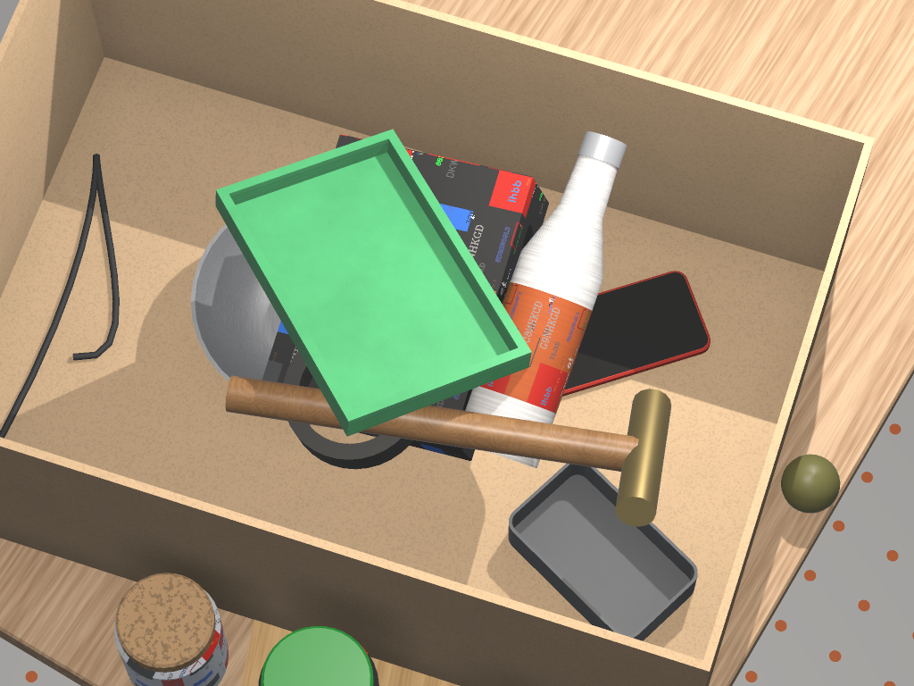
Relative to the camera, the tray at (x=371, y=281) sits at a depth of 6.5 ft.
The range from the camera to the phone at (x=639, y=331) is 7.0 ft.
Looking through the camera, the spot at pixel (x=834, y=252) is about 6.3 ft away.
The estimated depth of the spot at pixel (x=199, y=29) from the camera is 7.0 ft.
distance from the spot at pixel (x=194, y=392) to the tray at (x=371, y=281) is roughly 0.7 ft
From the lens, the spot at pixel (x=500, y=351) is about 6.4 ft away.
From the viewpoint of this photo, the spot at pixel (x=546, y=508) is 6.9 ft away.
